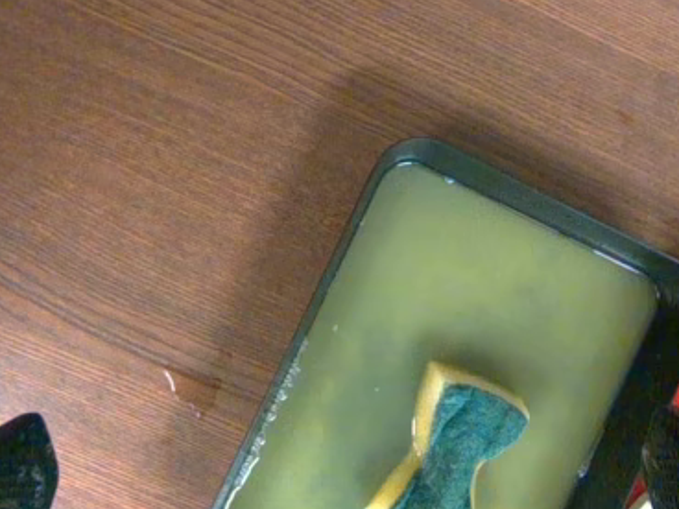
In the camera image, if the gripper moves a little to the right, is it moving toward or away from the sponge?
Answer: toward
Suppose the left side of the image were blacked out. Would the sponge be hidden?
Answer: no
